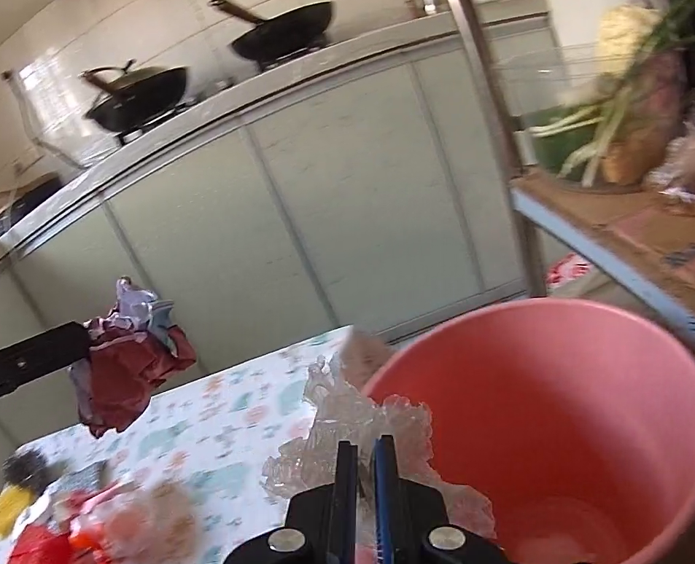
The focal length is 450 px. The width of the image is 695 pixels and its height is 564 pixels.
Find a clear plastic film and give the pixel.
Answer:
[361,431]

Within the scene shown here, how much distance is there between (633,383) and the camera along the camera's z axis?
0.265 m

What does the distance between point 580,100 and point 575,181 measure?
9.3 cm

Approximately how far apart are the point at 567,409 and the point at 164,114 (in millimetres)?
1243

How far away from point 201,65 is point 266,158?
2.260 feet

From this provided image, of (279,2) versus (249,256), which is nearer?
(249,256)

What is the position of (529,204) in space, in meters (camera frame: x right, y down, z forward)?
(0.223, -0.101, 0.522)

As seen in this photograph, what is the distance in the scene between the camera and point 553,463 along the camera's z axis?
349 mm

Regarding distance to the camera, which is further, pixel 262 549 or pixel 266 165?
pixel 266 165

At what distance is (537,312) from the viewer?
1.004 ft

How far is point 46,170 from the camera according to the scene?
1.420m

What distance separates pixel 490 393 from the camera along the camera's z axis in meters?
0.333

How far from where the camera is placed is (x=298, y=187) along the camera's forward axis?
1019 millimetres

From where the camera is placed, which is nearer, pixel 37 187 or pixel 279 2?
pixel 37 187

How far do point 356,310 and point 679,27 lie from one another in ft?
3.199

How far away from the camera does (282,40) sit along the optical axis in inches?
41.42

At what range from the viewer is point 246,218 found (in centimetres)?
103.7

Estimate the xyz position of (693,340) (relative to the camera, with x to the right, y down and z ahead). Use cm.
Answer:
(25.9, 3.6, 26.2)
